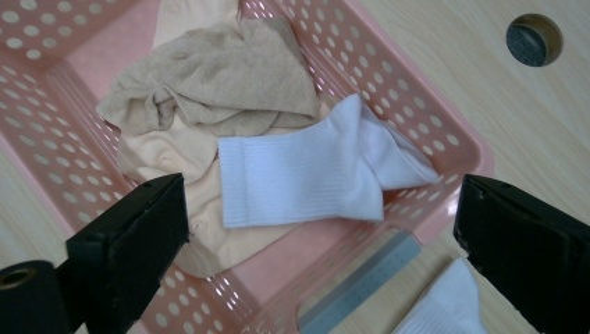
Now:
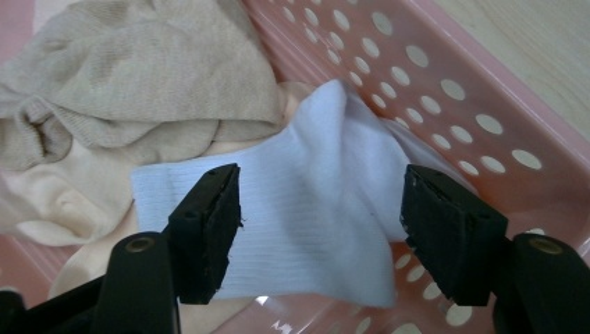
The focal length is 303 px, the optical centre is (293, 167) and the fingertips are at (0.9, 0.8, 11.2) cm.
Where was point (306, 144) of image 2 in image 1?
[338, 129]
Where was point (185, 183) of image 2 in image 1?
[252, 150]
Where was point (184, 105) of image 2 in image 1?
[262, 100]
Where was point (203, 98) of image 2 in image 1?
[274, 97]
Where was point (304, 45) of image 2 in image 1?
[334, 72]
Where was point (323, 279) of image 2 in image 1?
[342, 206]
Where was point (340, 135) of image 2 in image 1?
[358, 126]
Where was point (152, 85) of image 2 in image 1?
[242, 86]
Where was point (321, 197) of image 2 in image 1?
[344, 160]
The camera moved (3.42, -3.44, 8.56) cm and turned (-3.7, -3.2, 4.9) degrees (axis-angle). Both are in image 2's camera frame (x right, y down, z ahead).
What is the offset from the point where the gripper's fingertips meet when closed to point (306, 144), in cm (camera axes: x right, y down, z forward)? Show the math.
Same point in image 1: (338, 129)
Lens distortion: small
Corrected for the turn = (338, 129) rotated by (3.7, 3.2, -4.9) degrees = (352, 104)
Parallax in x = 352 − 306 = 46 px
Pixels from centre = 352 − 293 = 59 px
Depth = (focal length × move right − pixels from centre × move ahead) / parallax = (303 × 3.42 − 59 × 8.56) / 46 = (1036.26 − 505.04) / 46 = 531.22 / 46 = 11.5 cm
Right of the camera = (x − centre x) × depth / focal length = (306 − 293) × 11.5 / 303 = 0.5 cm
Down from the camera = (y − centre y) × depth / focal length = (144 − 167) × 11.5 / 303 = -0.9 cm
Offset = (right, down, depth) − fingertips = (0.5, -0.9, 11.5) − (0.9, 0.8, 11.2) = (-0.4, -1.7, 0.3) cm
Is that point where the fingertips would close? maybe
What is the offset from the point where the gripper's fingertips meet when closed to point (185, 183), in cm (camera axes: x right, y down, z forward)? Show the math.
Same point in image 1: (252, 150)
Lens distortion: small
Corrected for the turn = (252, 150) rotated by (3.7, 3.2, -4.9) degrees = (267, 133)
Parallax in x = 267 − 185 = 82 px
Pixels from centre = 267 − 293 = -26 px
Depth = (focal length × move right − pixels from centre × move ahead) / parallax = (303 × 3.42 − (-26) × 8.56) / 82 = (1036.26 − (-222.56)) / 82 = 1258.82 / 82 = 15.4 cm
Right of the camera = (x − centre x) × depth / focal length = (185 − 293) × 15.4 / 303 = -5.5 cm
Down from the camera = (y − centre y) × depth / focal length = (183 − 167) × 15.4 / 303 = 0.8 cm
Offset = (right, down, depth) − fingertips = (-5.5, 0.8, 15.4) − (0.9, 0.8, 11.2) = (-6.4, 0.0, 4.2) cm
Is that point where the fingertips would close? no
